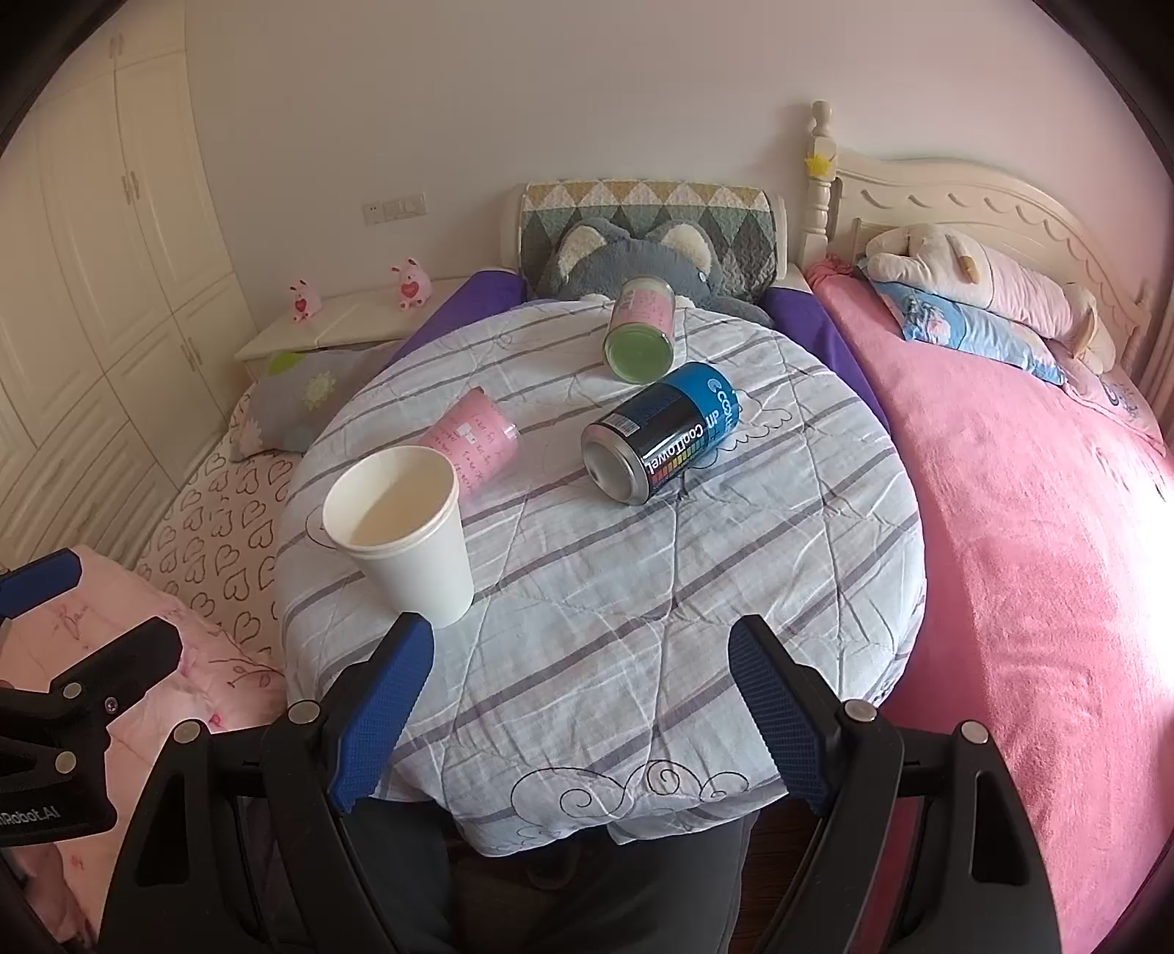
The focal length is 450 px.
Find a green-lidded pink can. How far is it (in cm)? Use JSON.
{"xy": [637, 346], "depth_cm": 38.5}
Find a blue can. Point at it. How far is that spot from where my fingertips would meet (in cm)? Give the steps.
Where the fingertips would meet: at (582, 628), depth ≈ 12.9 cm
Blue can: at (658, 432), depth ≈ 28.0 cm
Forward = object depth - fingertip depth = 28.0 - 12.9 = 15.1 cm
Right of the fingertips ≈ 4.9 cm
Down from the fingertips ≈ -8.1 cm
Straight-line distance = √(forward² + right² + down²) = √(15.1² + 4.9² + (-8.1)²) = 17.8 cm
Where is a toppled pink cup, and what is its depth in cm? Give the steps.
Position in the image: (475, 435)
Edge pixels: (445, 413), (499, 472)
Apparent span = √((499 - 445)² + (472 - 413)²) = 80 px
Real span ≈ 5.5 cm
Distance = focal length × real span / apparent span = 450 × 5.5 / 80 = 30.9 cm
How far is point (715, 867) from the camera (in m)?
0.280
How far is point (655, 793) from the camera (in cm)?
19.0
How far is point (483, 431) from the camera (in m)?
0.293
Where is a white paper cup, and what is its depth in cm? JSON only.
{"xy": [393, 511], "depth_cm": 23.2}
